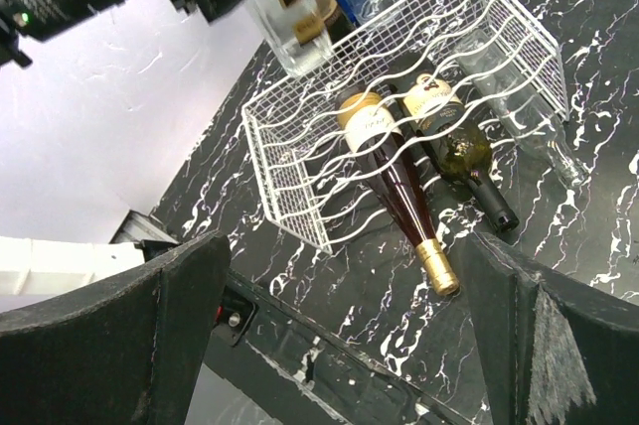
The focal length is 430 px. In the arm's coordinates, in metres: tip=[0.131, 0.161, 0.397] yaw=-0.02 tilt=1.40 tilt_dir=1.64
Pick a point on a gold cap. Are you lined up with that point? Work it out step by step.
Gold cap: pixel (430, 253)
Where the gripper would land if it went straight down: (522, 365)
Gap right in the image ≈ -0.077 m
Gap up in the image ≈ 0.124 m
Image right, in the arm's axes = (cos(yaw), sin(yaw)) = (cos(-0.02), sin(-0.02)) = (1.000, -0.020)
Image up, in the arm's axes = (-sin(yaw), cos(yaw)) = (0.020, 1.000)
Move = gap right × image right + gap up × image up = -0.077 × (1.000, -0.020) + 0.124 × (0.020, 1.000) = (-0.075, 0.126) m
New position = tip + move = (0.131, 0.161) + (-0.075, 0.126) = (0.056, 0.287) m
Length of the move = √((-0.075)² + 0.126²) = 0.147 m
Lined up (within 0.02 m)? 0.147 ≥ 0.02, so no
